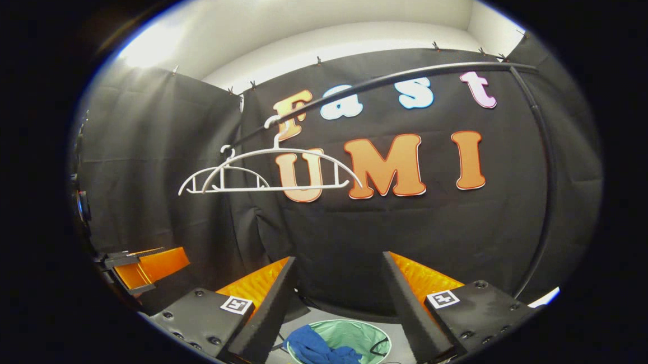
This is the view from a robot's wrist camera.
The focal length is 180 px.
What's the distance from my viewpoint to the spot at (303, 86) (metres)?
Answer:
0.989 metres
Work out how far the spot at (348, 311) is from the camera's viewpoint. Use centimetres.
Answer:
96.6 centimetres
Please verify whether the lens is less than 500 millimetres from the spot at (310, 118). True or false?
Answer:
false
